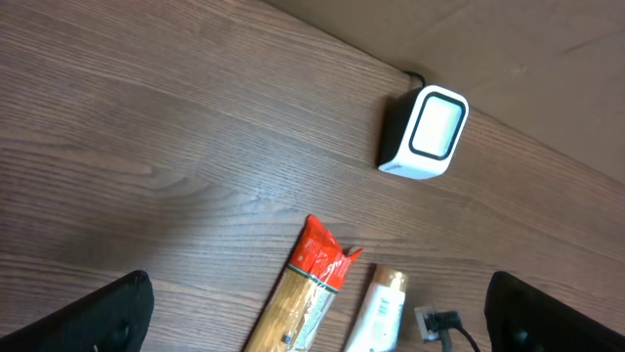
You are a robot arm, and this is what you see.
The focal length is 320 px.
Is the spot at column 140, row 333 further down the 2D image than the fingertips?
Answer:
yes
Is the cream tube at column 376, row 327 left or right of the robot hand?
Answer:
right
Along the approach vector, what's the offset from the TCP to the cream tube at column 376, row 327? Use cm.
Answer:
22.7
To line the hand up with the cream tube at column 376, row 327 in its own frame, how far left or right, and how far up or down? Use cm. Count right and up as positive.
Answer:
[8.6, -30.1]
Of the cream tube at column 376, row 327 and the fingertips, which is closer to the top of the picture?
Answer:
the fingertips
